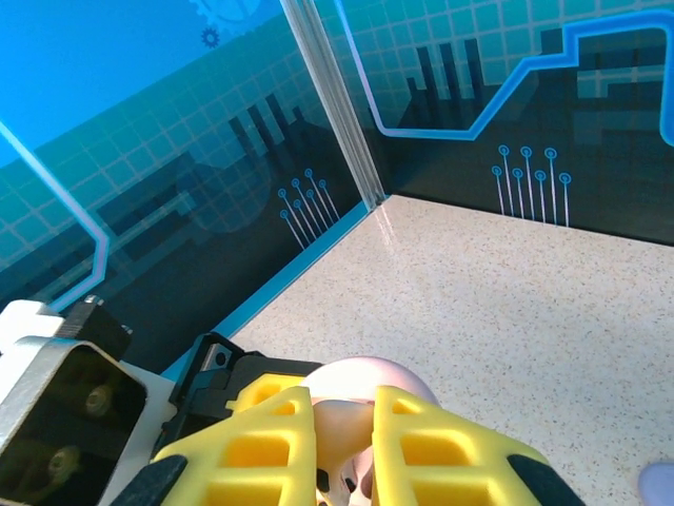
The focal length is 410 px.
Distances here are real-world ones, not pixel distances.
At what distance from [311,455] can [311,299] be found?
26.90 inches

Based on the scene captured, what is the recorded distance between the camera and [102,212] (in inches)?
25.11

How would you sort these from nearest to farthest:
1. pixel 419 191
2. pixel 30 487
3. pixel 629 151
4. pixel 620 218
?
pixel 30 487 < pixel 629 151 < pixel 620 218 < pixel 419 191

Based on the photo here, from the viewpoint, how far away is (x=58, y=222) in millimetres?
604

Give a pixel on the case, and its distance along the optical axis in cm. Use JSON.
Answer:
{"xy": [370, 370], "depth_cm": 11.9}

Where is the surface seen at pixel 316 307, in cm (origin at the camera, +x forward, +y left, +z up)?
(72.3, 3.9, -8.7)

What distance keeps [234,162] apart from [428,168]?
36.6 centimetres

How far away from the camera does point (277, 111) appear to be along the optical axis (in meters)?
0.78

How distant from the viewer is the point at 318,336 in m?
0.66

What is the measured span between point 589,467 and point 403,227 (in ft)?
1.65

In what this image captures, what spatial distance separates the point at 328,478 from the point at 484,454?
1.53 inches

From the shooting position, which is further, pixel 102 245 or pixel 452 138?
pixel 452 138

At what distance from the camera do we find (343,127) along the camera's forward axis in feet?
2.82

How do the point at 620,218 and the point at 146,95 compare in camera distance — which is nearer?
the point at 620,218

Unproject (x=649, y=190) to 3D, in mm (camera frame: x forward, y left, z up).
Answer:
(522, -398, 86)

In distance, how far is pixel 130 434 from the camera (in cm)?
13.2

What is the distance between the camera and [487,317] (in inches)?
22.35

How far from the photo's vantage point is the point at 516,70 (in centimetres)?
55.0

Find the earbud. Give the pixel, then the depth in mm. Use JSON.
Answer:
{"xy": [343, 427], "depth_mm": 86}

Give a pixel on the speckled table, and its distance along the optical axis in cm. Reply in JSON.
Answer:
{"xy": [506, 307], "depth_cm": 56.8}
